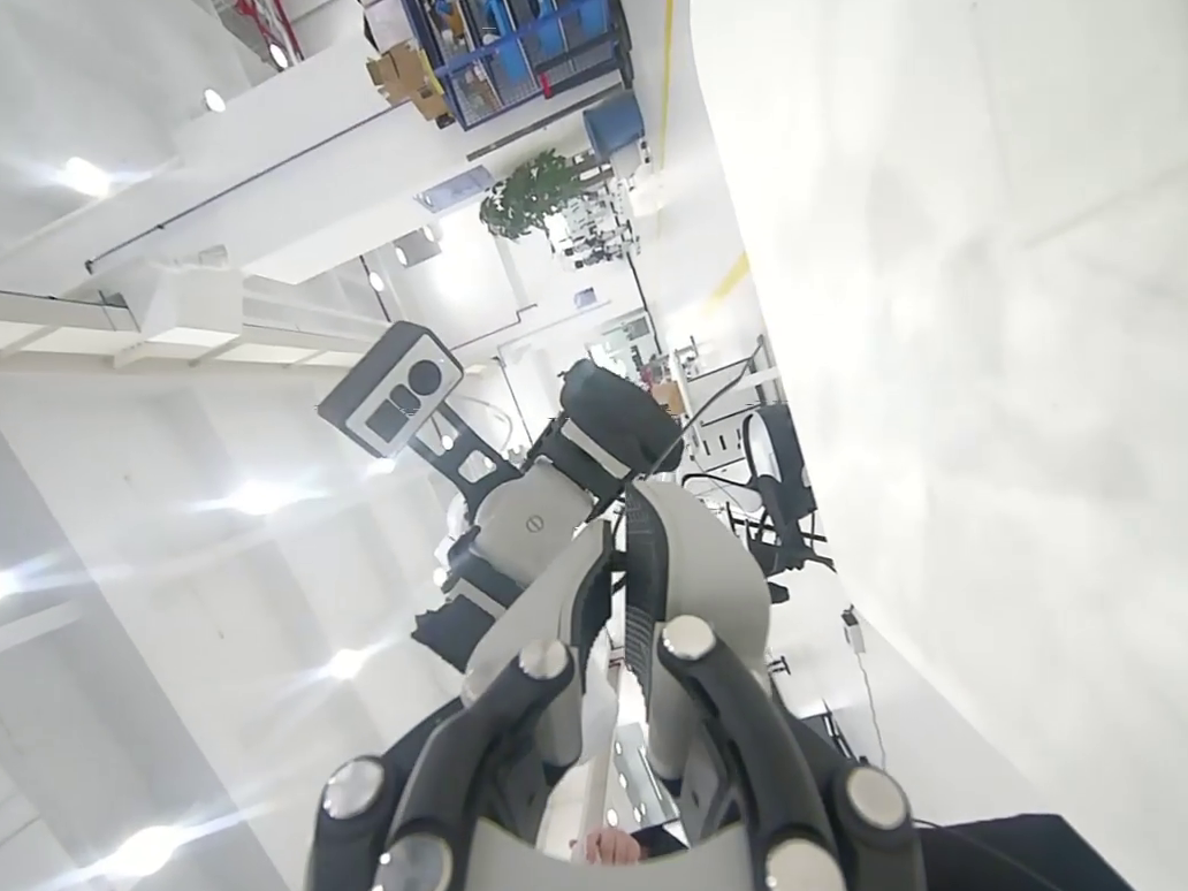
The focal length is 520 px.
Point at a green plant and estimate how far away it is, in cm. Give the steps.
Position in the image: (541, 185)
Edge pixels: (493, 232), (567, 160)
Size in the image = sqrt((567 - 493)**2 + (232 - 160)**2) = 103 px
Actual size ~ 104.9 cm
Depth = focal length * actual size / size in the image = 520 * 104.9 / 103 = 529.6 cm
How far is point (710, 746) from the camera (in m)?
0.078
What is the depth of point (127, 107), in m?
3.815
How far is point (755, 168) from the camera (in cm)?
42.4
